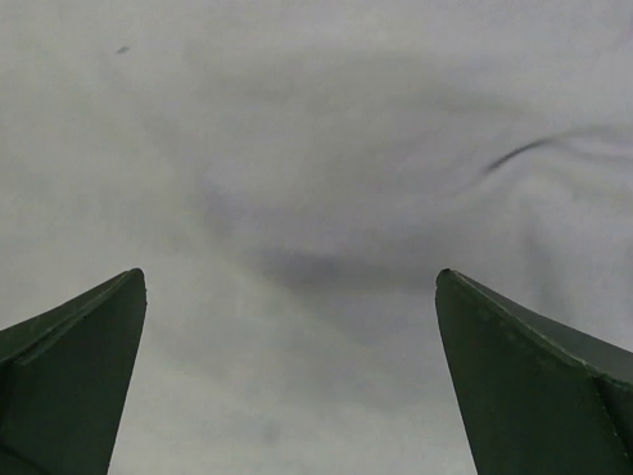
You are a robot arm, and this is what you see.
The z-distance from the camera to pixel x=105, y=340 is 116 millimetres.
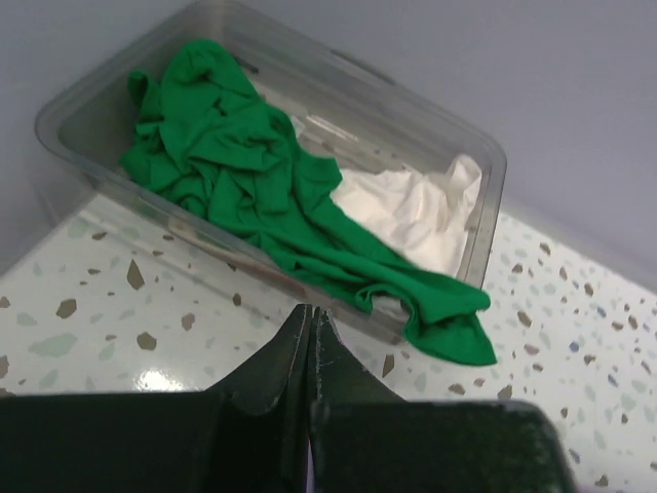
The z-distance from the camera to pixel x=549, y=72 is 432 millimetres.
